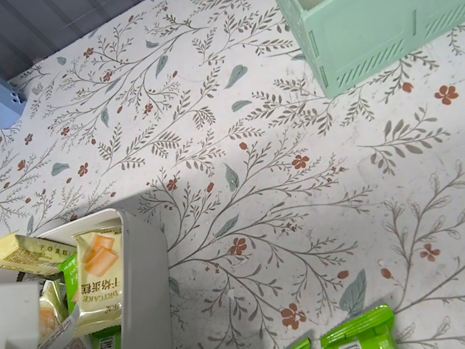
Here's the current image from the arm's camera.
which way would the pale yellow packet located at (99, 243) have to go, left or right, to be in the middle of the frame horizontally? right
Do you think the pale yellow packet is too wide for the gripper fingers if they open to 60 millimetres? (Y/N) N
